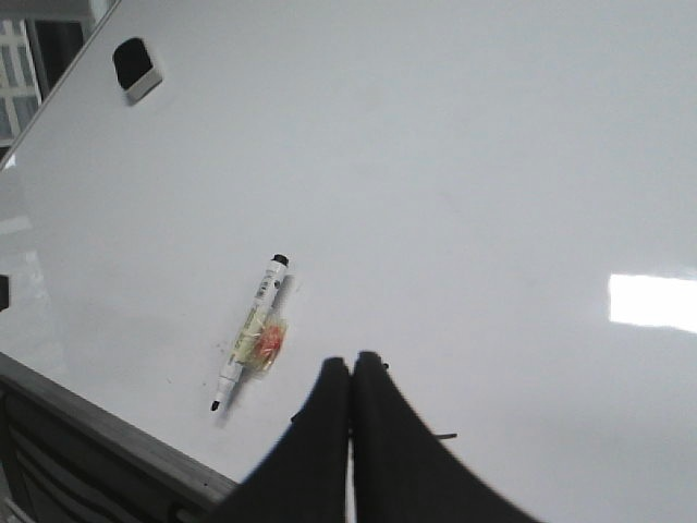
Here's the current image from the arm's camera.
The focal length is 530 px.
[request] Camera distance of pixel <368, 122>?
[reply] 49.7cm
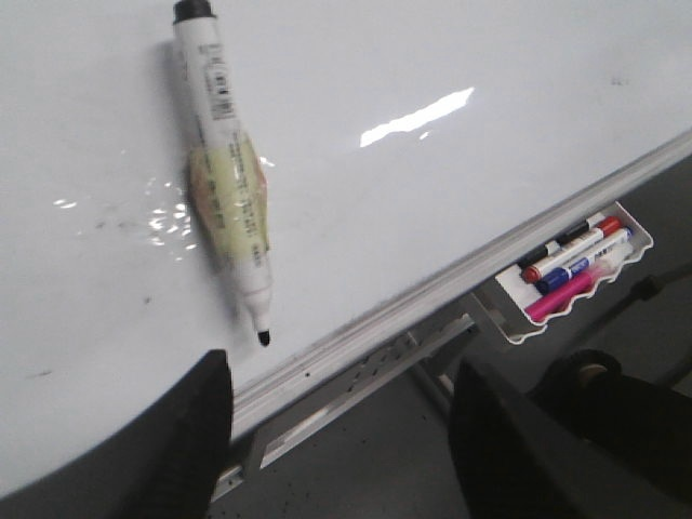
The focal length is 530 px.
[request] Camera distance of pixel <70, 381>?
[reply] 19.7cm
